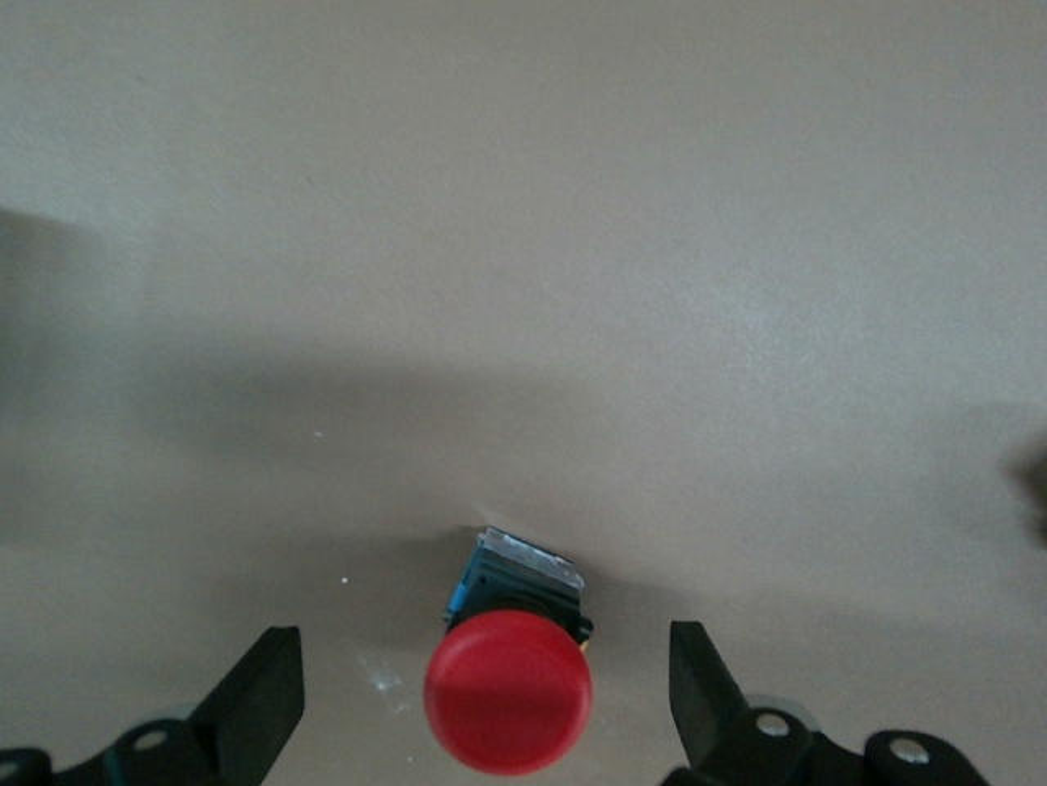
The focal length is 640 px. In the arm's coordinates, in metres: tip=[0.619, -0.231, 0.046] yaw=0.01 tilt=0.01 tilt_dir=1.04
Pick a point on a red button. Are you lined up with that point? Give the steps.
Red button: pixel (507, 680)
Going straight down, the gripper lands at: (488, 640)
Gap right in the picture ≈ 0.005 m
Gap up in the picture ≈ -0.006 m
Picture right, in the arm's axes = (cos(yaw), sin(yaw)) = (cos(0.01), sin(0.01)) = (1.000, 0.010)
Picture up, in the arm's axes = (-sin(yaw), cos(yaw)) = (-0.010, 1.000)
Move = gap right × picture right + gap up × picture up = 0.005 × (1.000, 0.010) + (-0.006) × (-0.010, 1.000) = (0.005, -0.006) m
Goal = tip + move = (0.619, -0.231) + (0.005, -0.006) = (0.624, -0.237) m
Distance to move = √(0.005² + (-0.006)²) = 0.008 m
Lined up (within 0.02 m)? 0.008 < 0.02, so yes
